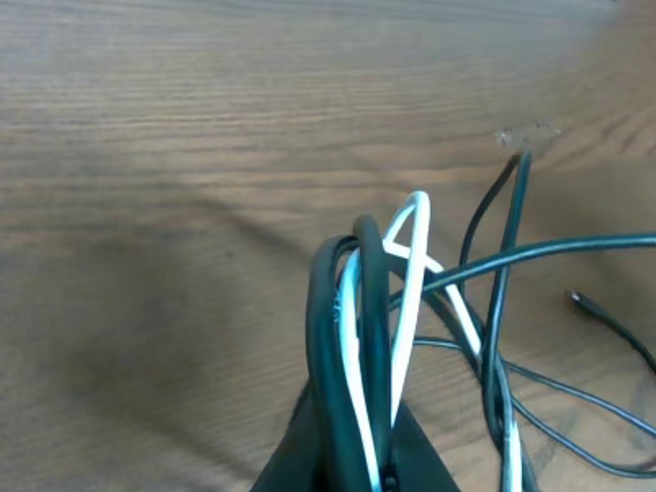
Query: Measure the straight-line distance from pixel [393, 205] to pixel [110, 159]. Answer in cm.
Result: 18.8 cm
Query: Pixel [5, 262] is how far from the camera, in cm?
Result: 28.1 cm
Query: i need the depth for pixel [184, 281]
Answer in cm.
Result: 30.6 cm
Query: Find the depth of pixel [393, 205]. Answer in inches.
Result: 15.0 in
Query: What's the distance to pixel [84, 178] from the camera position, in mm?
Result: 318 mm
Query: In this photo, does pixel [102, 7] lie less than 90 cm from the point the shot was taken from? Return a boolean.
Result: True
